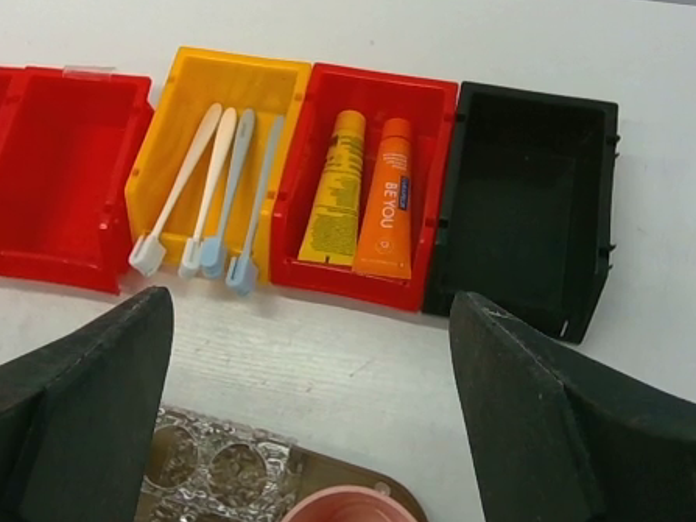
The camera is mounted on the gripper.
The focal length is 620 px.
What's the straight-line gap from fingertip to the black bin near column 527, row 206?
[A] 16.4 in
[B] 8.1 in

A

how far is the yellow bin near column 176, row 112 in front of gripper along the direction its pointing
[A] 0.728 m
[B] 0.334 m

B

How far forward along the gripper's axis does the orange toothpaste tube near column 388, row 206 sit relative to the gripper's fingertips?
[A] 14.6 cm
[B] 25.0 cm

B

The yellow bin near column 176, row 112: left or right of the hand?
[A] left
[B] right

A

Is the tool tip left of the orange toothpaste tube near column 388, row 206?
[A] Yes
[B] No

A

